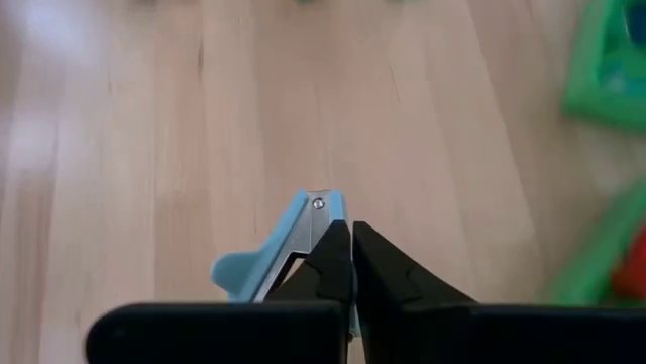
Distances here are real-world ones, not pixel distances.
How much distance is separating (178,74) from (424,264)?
0.26m

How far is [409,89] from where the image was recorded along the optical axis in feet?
0.87

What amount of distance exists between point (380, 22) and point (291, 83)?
9.4 centimetres

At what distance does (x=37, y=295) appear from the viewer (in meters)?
0.26

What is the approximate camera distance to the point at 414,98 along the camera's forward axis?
262 mm

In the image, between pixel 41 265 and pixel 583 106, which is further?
pixel 41 265

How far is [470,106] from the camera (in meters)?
0.26

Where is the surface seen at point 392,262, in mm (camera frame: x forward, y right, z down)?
(75, 16, 18)

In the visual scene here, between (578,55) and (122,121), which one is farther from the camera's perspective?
(122,121)

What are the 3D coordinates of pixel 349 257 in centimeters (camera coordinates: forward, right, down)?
(7.9, 0.7, 1.8)

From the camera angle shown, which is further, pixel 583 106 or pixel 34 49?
pixel 34 49

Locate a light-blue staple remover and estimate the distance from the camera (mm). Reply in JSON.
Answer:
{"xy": [288, 248], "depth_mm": 116}

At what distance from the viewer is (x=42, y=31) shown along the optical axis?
1.072 ft

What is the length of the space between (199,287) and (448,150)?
8.47 inches

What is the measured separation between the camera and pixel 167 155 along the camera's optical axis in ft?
0.91

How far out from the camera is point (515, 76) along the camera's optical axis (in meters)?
0.26

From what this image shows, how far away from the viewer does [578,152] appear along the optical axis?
0.776ft

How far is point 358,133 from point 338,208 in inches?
5.86
